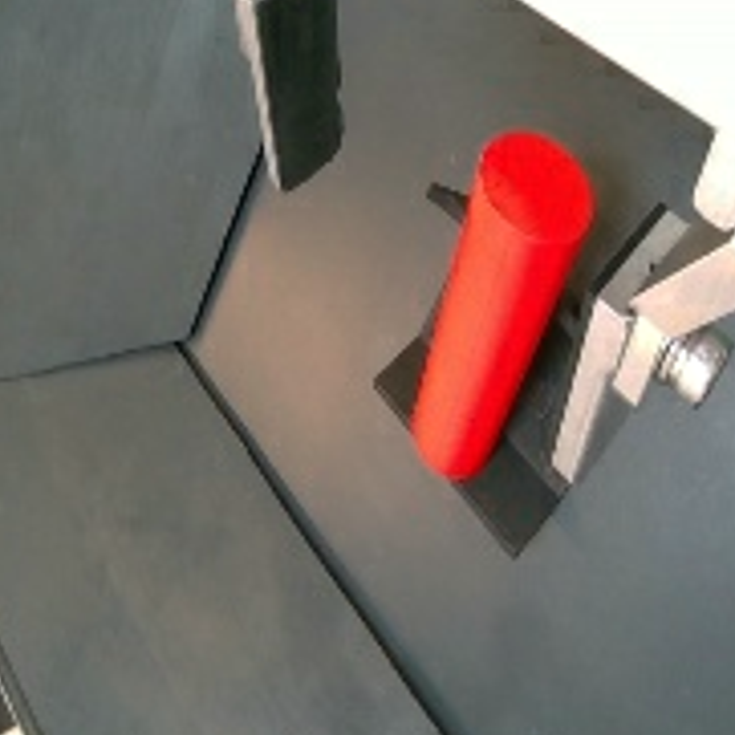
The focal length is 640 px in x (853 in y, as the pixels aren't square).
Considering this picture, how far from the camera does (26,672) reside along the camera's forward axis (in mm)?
444

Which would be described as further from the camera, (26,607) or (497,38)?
(26,607)

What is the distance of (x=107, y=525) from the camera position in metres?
0.485

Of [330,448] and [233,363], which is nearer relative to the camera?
[330,448]

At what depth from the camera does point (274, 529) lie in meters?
0.477

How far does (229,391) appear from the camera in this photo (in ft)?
1.712

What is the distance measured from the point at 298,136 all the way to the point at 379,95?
29.5cm

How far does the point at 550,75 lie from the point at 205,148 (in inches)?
9.95

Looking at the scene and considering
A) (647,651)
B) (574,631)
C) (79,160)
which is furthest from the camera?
(79,160)

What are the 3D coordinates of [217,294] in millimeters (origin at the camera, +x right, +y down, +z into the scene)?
(-122, -44, 524)

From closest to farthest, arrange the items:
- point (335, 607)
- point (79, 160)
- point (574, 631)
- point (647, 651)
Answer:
1. point (647, 651)
2. point (574, 631)
3. point (335, 607)
4. point (79, 160)

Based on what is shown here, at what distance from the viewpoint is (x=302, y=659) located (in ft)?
1.438

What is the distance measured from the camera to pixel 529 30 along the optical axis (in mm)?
375

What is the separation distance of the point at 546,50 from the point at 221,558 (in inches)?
13.37

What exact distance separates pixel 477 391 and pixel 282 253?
22.1cm

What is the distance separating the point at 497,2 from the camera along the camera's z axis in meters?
0.385

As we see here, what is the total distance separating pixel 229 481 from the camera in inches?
19.48

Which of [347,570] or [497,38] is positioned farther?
[347,570]

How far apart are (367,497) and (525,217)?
0.240m

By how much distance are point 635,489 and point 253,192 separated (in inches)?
12.60

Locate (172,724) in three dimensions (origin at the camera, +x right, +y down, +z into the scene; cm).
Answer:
(-13.2, 18.2, 42.6)

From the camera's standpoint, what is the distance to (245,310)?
0.508 metres

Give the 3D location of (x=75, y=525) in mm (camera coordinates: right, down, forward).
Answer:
(-221, 91, 486)
